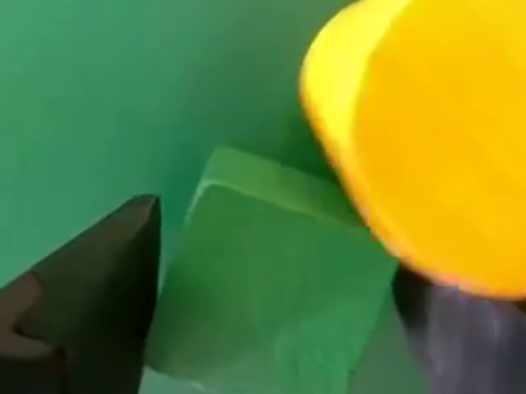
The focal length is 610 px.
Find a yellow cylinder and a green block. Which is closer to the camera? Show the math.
Yellow cylinder: at (519, 134), depth ≈ 5.0 cm
Green block: at (266, 311), depth ≈ 8.3 cm
Comparison: 5.0 < 8.3
Closer to the camera: yellow cylinder
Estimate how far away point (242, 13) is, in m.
0.11
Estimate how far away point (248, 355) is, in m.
0.08
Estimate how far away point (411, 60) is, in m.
0.05
